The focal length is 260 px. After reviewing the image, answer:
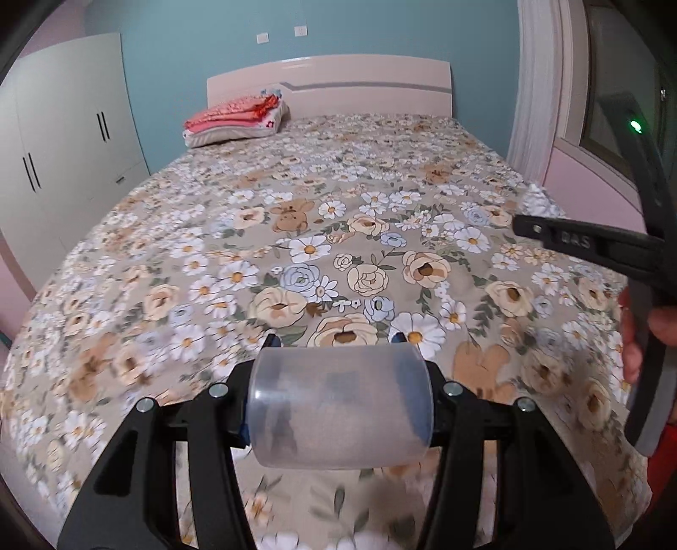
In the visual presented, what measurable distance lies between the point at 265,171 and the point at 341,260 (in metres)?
0.583

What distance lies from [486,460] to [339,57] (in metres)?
1.999

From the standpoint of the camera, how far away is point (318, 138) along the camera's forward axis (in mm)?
1119

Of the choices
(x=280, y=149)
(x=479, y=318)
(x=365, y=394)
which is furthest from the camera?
(x=280, y=149)

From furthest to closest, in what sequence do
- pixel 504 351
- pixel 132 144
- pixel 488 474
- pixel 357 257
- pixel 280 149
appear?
pixel 132 144, pixel 280 149, pixel 357 257, pixel 504 351, pixel 488 474

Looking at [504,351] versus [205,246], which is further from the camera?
[205,246]

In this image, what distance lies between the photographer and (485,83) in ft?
4.067

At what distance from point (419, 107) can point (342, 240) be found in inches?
61.28

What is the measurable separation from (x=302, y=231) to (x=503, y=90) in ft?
6.400

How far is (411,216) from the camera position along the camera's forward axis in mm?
540

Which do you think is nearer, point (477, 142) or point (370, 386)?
point (370, 386)

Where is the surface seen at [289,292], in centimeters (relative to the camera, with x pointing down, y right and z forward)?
(2.4, -7.1, 39.2)

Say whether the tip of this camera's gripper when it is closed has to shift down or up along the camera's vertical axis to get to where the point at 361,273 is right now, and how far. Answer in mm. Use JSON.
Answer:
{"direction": "up", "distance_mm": 41}

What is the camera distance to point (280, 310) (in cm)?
36.7

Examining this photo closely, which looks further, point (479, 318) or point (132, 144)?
point (132, 144)

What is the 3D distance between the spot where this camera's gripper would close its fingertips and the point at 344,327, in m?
0.215

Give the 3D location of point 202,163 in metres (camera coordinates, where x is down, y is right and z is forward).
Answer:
(-0.558, -0.658, 1.068)

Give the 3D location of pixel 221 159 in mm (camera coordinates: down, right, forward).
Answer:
(-554, -539, 1051)

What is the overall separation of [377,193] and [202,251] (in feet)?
1.432

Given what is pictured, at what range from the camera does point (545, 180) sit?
48.60 inches

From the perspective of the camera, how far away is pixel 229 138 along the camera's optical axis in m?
1.297

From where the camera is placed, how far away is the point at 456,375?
277 millimetres

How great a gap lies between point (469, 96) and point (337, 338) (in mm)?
1975

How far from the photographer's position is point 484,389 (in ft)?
0.837

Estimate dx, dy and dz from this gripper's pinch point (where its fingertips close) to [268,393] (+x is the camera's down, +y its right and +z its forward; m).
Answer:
(0.002, -0.021, -0.057)

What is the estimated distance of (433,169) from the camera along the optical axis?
0.762m

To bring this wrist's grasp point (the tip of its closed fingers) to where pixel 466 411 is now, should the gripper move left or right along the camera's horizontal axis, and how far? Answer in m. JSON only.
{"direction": "right", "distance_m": 0.040}
